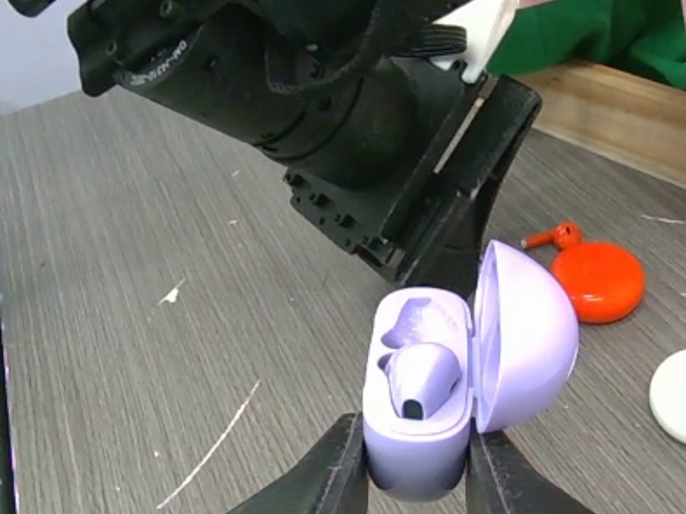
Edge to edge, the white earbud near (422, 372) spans 1.4 cm.
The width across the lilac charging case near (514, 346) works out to 4.5 cm.
